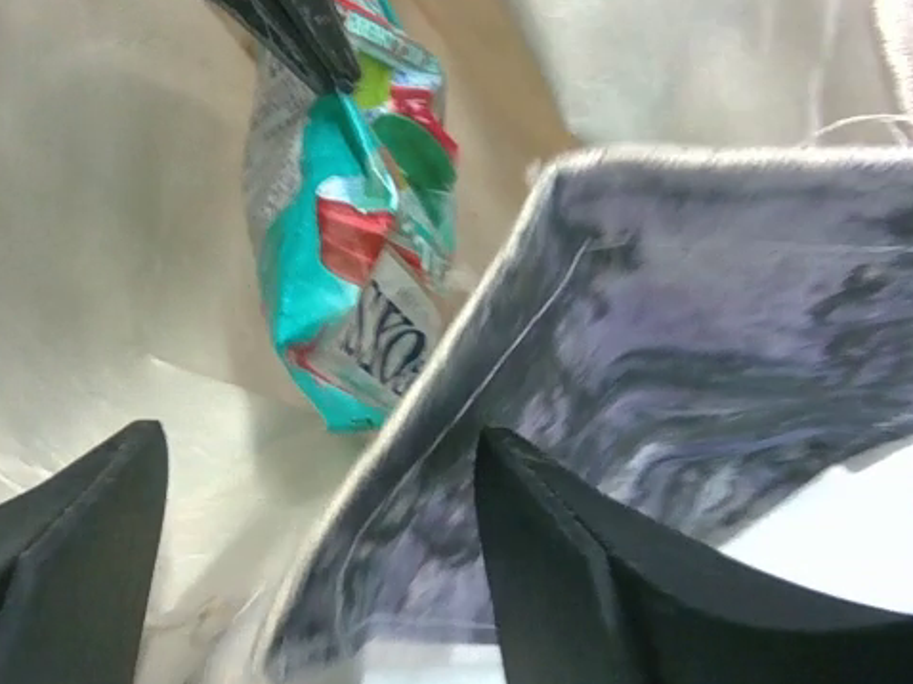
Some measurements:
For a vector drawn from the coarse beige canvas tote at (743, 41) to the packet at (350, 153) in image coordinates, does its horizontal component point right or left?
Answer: left
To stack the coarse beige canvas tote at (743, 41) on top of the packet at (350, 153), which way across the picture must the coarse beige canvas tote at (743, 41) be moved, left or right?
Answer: left
